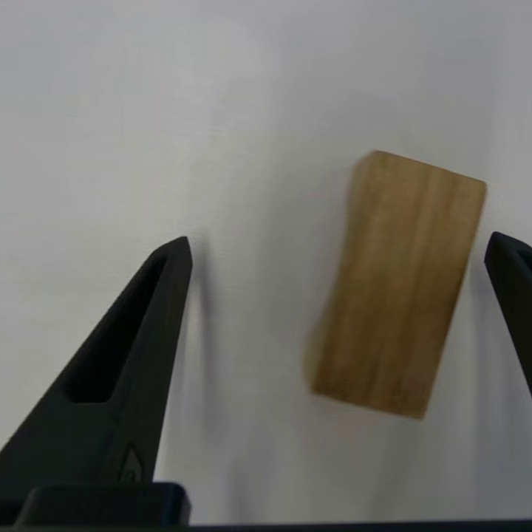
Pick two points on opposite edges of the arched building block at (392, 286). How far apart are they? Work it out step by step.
Actual span: about 6.0 cm
Opposite edges: (363, 406), (424, 163)
Span in pixels = sqrt((424 - 363)^2 + (406 - 163)^2) = 251 px
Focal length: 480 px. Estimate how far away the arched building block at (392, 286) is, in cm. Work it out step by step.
Distance from the camera = focal length * actual span / span in pixels = 480 * 6.0 / 251 = 11.5 cm
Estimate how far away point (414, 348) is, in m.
0.115
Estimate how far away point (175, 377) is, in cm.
13.2
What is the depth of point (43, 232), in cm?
12.5
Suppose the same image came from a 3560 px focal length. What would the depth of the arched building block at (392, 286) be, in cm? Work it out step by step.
Distance from the camera = focal length * actual span / span in pixels = 3560 * 6.0 / 251 = 85.1 cm
